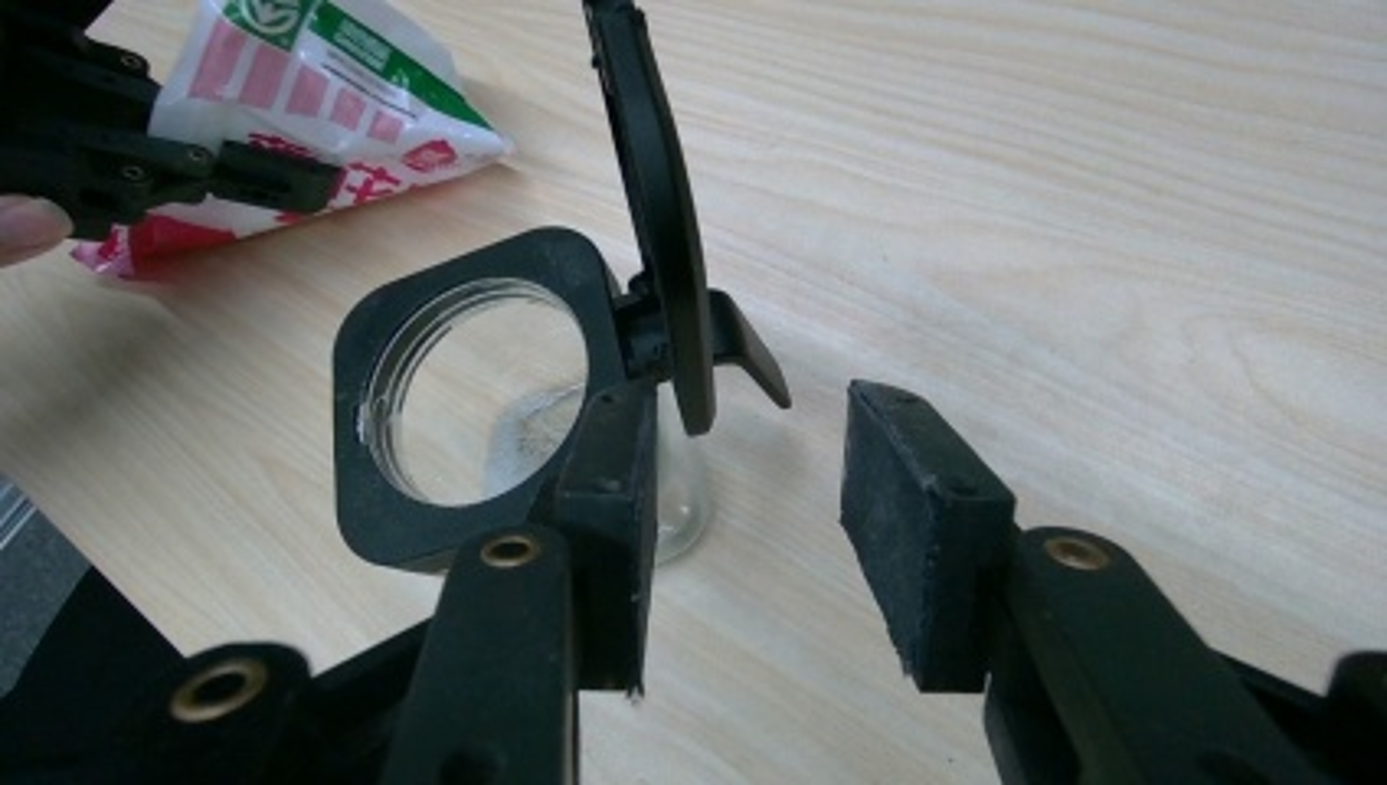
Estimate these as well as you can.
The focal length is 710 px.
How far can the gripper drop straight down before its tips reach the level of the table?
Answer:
11.3 centimeters
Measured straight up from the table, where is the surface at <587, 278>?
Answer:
8.3 centimeters
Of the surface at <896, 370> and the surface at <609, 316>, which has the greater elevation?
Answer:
the surface at <609, 316>
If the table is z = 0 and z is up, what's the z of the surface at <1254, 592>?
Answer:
0.0 centimeters
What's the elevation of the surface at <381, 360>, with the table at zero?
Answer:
8.2 centimeters
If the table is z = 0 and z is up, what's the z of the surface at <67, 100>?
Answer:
9.1 centimeters
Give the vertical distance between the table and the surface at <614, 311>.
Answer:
8.3 centimeters
